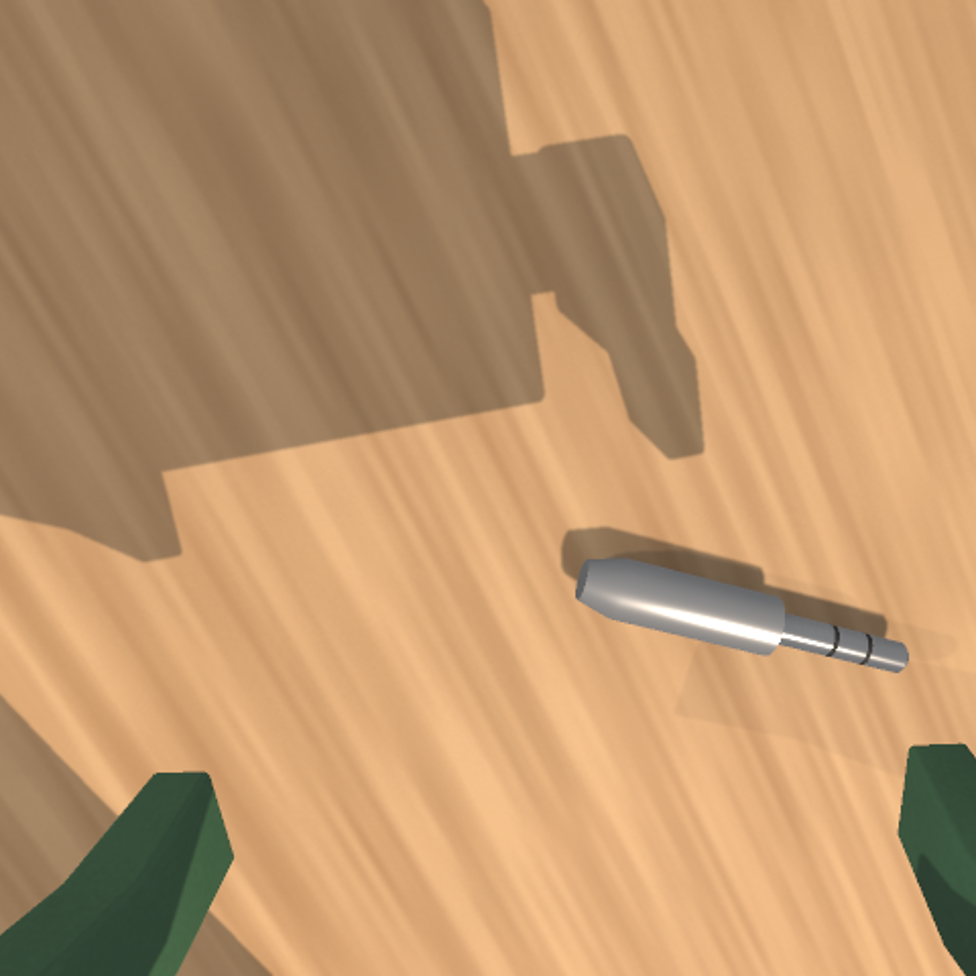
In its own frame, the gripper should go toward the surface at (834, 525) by 5 centimetres right and 1 centimetre up.
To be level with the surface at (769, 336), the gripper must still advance 8 centimetres.
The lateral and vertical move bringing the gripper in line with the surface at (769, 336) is 4 centimetres right and 4 centimetres up.
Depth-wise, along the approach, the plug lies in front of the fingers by 5 centimetres.
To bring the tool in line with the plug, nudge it right.
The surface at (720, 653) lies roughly 7 centimetres from the fingertips.
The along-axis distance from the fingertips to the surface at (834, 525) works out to 7 centimetres.
